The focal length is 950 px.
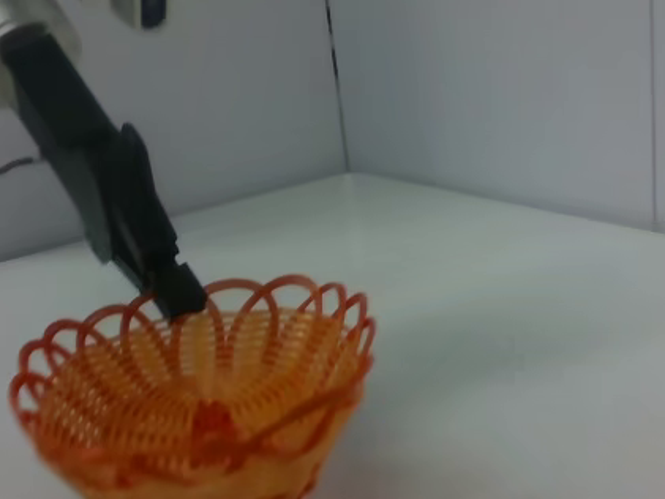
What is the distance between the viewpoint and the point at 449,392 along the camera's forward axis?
0.47 m

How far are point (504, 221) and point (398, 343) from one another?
243mm

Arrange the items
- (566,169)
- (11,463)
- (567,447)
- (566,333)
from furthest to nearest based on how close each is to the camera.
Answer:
1. (566,169)
2. (566,333)
3. (11,463)
4. (567,447)

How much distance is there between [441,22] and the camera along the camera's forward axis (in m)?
0.83

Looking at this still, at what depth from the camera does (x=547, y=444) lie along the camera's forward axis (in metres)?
0.41

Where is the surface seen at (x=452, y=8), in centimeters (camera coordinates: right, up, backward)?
(9.9, 19.9, -81.2)

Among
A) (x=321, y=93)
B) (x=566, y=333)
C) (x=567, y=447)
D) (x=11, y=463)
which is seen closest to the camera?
(x=567, y=447)

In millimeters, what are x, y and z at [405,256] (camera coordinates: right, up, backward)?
(53, -5, -697)

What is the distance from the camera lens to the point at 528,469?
15.41 inches

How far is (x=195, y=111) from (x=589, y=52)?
0.39 meters

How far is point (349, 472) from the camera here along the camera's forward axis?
15.99 inches

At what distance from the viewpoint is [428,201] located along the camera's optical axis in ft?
2.77

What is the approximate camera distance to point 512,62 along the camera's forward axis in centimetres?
76.3

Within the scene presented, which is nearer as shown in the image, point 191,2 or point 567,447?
point 567,447

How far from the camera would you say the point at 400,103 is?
2.989ft

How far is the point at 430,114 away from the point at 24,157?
0.36 meters

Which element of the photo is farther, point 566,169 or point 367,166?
point 367,166

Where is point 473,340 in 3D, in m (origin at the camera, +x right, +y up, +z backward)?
(0.078, -0.050, -0.530)

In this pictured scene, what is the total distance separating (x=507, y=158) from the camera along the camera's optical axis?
798mm

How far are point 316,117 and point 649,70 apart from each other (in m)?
0.41

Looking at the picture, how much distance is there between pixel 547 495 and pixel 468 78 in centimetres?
50.5

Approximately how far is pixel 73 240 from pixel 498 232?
397 mm

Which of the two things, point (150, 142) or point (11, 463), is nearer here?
point (11, 463)
